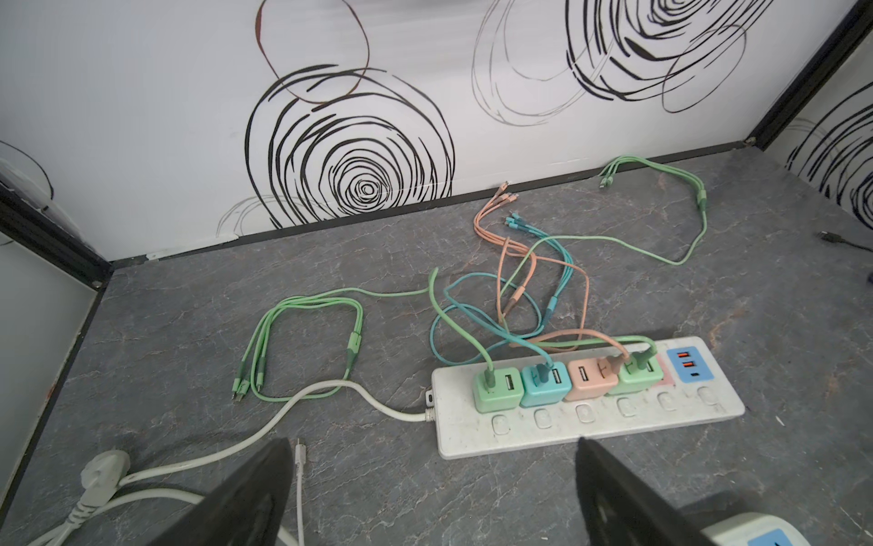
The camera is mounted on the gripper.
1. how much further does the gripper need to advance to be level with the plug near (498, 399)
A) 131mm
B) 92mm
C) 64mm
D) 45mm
A)
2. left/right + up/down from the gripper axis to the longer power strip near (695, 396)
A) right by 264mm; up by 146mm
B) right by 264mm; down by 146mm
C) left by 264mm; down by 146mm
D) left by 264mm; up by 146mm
B)
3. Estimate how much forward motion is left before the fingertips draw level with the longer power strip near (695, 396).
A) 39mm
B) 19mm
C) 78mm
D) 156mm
D)
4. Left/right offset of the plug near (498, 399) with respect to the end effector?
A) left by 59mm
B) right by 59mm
B)
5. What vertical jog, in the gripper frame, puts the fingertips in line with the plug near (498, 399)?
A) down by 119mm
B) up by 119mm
A)
